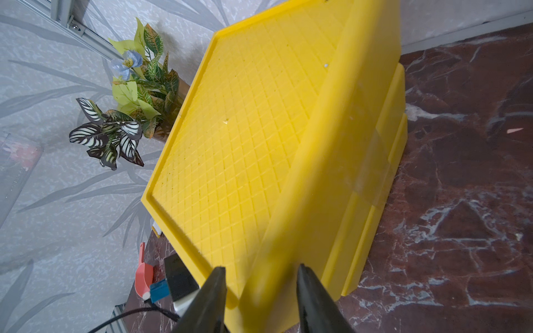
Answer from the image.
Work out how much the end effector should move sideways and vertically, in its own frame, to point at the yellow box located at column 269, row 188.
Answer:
right by 0.005 m / up by 0.027 m
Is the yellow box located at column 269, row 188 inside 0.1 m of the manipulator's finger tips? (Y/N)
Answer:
Y
